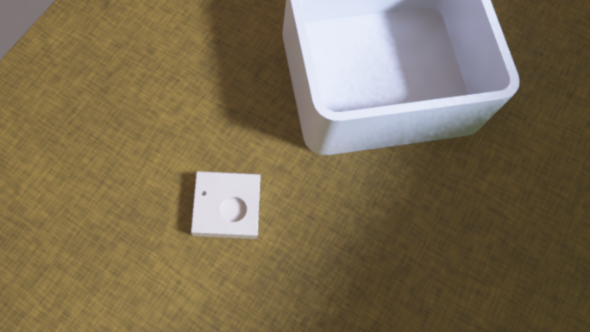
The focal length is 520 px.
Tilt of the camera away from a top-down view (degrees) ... 22
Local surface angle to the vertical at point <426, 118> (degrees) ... 0
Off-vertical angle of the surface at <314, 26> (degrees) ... 89
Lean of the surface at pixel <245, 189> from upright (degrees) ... 90
